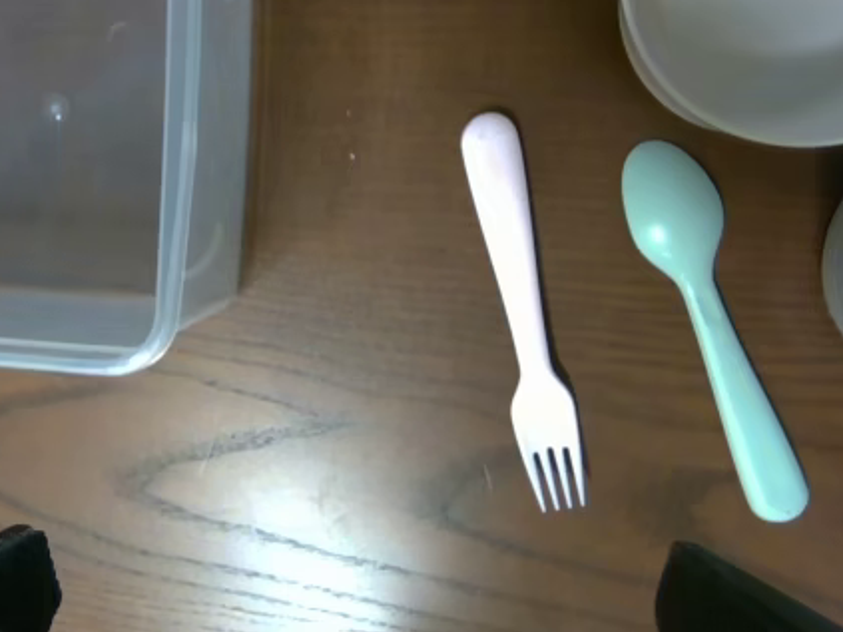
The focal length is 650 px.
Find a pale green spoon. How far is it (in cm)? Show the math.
Position in the image: (674, 204)
Edge pixels: (651, 142), (777, 521)
Size in the image = √((777 − 651)² + (521 − 142)²) = 399 px
Real size ≈ 15.8 cm
Distance from the camera = focal length × real size / size in the image = 650 × 15.8 / 399 = 25.7 cm
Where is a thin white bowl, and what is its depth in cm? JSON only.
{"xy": [794, 70], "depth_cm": 23.6}
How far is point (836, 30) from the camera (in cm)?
23.1
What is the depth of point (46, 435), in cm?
30.5
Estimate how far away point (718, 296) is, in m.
0.25
